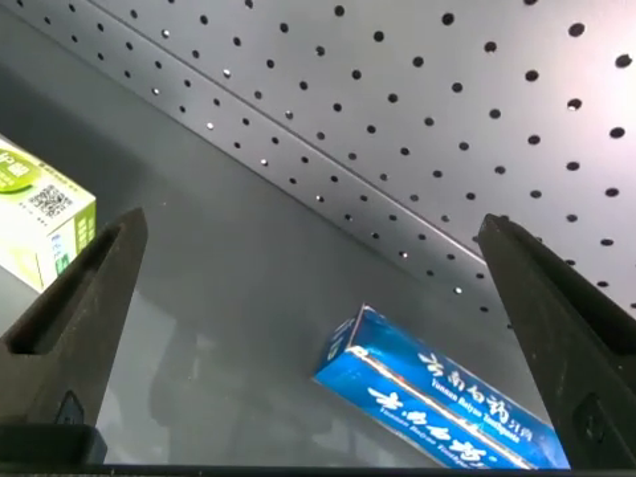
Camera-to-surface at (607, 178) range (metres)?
0.232 metres
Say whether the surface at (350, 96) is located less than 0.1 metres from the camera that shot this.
No
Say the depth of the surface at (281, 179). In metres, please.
0.326 metres
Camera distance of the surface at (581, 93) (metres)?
0.210 metres
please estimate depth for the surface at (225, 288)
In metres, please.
0.275 metres
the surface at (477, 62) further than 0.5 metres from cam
No
